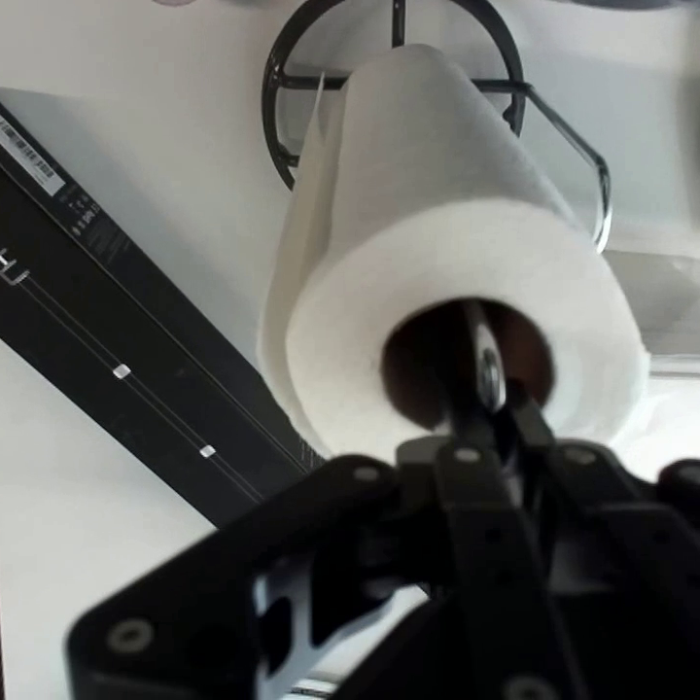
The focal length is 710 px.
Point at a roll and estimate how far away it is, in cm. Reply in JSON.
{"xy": [429, 222], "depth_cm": 15.5}
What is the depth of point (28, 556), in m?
0.638
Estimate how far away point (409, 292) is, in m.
0.163
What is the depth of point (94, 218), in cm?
47.1
